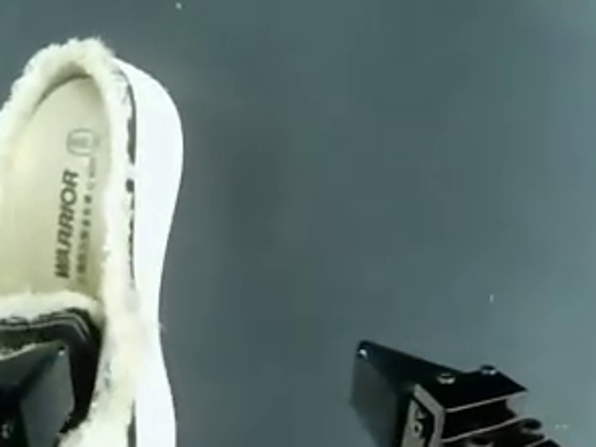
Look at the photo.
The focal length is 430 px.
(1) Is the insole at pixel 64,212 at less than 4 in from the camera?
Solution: no
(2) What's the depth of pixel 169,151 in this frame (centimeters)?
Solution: about 18.3 cm
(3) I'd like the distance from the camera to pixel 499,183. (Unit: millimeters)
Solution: about 196 mm
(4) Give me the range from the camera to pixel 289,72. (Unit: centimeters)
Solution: about 19.4 cm
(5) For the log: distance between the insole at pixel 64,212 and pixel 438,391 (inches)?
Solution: about 6.6 in
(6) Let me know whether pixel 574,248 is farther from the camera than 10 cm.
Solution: yes
